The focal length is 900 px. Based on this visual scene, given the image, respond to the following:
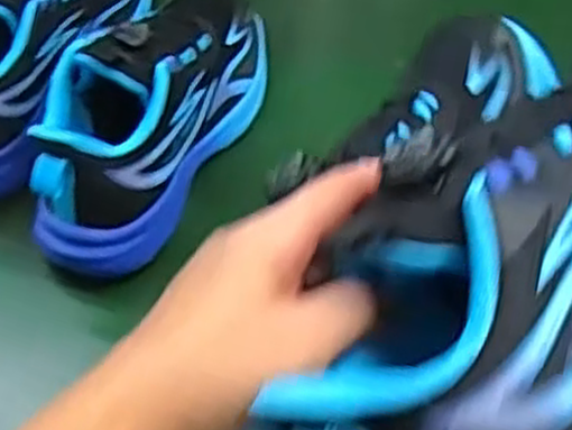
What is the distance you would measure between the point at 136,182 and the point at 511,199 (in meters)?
0.277

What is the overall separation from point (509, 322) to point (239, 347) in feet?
0.270

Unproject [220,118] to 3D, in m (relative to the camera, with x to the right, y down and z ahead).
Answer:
(-0.044, -0.065, 0.601)

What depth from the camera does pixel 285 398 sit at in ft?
0.910

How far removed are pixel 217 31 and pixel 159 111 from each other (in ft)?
0.383

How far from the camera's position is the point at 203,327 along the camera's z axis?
288 millimetres

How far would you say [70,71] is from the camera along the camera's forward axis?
52.8 cm

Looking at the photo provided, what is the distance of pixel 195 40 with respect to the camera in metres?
0.586

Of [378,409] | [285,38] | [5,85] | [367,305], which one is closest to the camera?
[378,409]

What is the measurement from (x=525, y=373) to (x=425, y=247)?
4.8 centimetres

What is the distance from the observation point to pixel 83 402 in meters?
0.271

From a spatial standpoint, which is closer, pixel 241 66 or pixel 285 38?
pixel 241 66

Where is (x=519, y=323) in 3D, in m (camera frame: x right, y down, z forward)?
(0.069, 0.033, 0.282)

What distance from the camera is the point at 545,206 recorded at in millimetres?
294

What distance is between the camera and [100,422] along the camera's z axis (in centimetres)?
26.8

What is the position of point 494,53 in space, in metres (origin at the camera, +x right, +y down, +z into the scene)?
(0.097, -0.076, 0.438)

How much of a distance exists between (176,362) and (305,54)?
936 millimetres

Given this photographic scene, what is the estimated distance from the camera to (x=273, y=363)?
290 millimetres

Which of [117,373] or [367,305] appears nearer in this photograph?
[117,373]

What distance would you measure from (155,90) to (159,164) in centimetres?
4.5

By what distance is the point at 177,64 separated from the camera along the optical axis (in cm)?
54.8

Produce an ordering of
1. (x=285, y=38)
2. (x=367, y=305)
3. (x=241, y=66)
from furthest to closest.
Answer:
(x=285, y=38), (x=241, y=66), (x=367, y=305)
